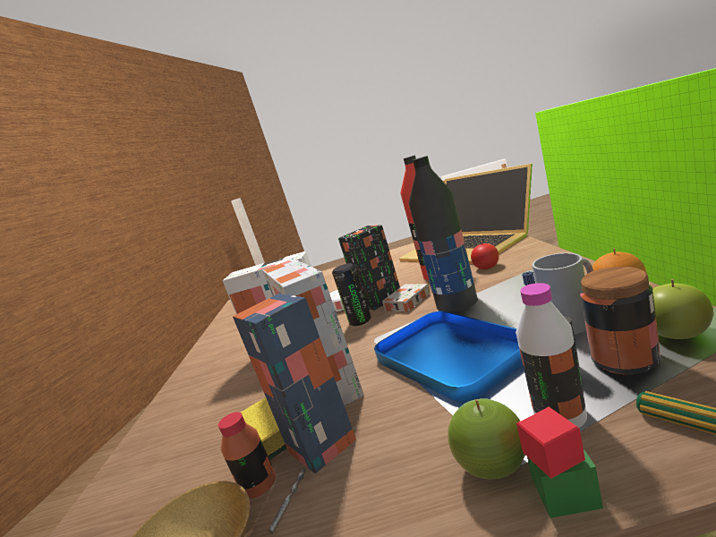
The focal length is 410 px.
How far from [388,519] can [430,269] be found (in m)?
0.499

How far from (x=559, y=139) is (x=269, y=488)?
129.3 cm

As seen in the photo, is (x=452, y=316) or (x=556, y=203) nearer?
(x=452, y=316)

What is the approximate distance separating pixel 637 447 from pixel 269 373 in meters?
0.398

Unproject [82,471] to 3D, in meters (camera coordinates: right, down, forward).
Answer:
(-1.493, 1.100, 2.227)

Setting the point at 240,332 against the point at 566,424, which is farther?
the point at 240,332

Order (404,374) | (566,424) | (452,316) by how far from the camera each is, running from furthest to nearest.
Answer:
(452,316), (404,374), (566,424)

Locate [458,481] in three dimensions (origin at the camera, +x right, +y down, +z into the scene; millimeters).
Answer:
(108, 227, 438)

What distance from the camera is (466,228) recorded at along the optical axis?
4.350ft

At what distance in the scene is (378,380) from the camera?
67.5cm

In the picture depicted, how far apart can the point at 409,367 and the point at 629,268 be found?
12.93 inches

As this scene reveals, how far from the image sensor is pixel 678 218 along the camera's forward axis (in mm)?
933

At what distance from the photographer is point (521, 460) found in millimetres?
406

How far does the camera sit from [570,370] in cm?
43.9

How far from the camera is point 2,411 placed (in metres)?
1.994

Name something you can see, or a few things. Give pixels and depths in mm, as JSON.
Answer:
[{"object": "block", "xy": [550, 441], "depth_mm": 346}, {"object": "bottle", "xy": [245, 455], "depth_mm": 492}, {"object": "box", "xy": [371, 263], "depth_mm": 961}, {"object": "laptop", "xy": [490, 208], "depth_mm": 1255}]

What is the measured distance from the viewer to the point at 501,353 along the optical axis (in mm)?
637

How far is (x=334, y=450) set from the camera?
529 mm
